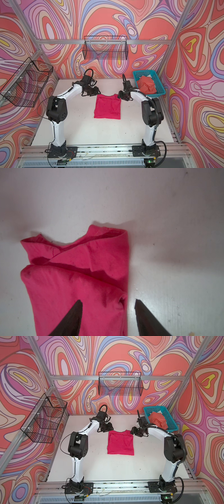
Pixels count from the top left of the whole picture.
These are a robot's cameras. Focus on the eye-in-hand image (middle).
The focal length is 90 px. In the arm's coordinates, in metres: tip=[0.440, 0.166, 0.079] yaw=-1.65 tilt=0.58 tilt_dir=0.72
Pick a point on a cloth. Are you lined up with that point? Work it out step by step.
Cloth: pixel (65, 291)
Where the gripper would land: (122, 282)
Gap right in the picture ≈ -0.102 m
Gap up in the picture ≈ -0.025 m
Picture right, in the arm's axes = (cos(yaw), sin(yaw)) = (cos(-1.65), sin(-1.65)) = (-0.079, -0.997)
Picture up, in the arm's axes = (-sin(yaw), cos(yaw)) = (0.997, -0.079)
Move = gap right × picture right + gap up × picture up = -0.102 × (-0.079, -0.997) + (-0.025) × (0.997, -0.079) = (-0.017, 0.104) m
Goal = tip + move = (0.440, 0.166) + (-0.017, 0.104) = (0.423, 0.270) m
Distance to move = √((-0.017)² + 0.104²) = 0.105 m
Lined up (within 0.02 m)? 0.105 ≥ 0.02, so no
